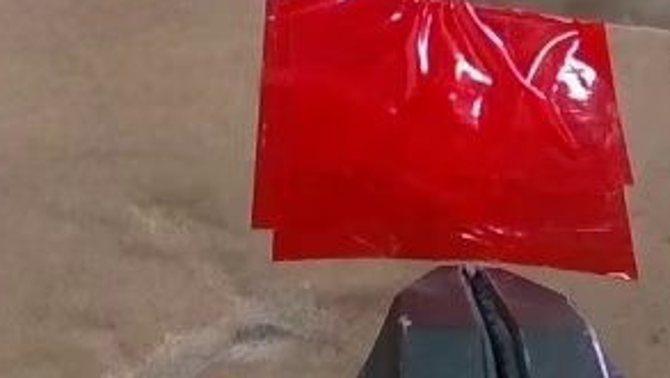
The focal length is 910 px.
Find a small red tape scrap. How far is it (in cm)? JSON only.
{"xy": [440, 129], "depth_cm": 11.7}
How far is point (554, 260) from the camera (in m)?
0.11
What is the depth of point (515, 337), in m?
0.08
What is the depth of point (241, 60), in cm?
11.4
